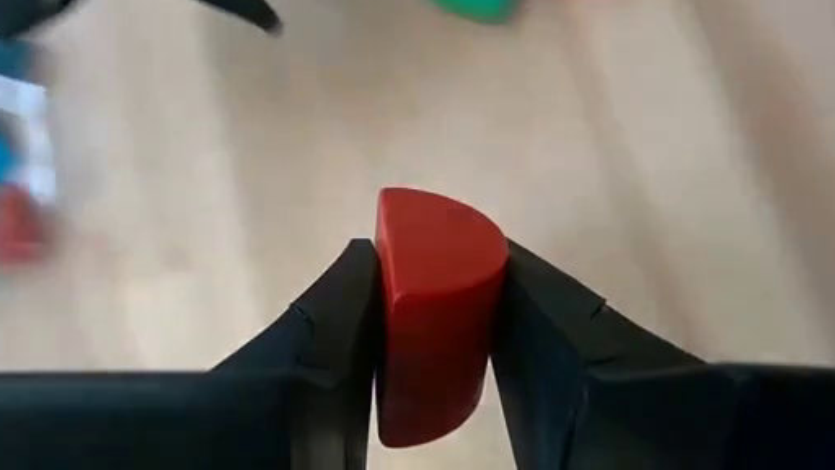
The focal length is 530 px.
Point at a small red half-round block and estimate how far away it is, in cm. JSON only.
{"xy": [441, 245], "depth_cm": 8.9}
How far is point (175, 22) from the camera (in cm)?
33.4
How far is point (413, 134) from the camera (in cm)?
25.9
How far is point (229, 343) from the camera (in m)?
0.290
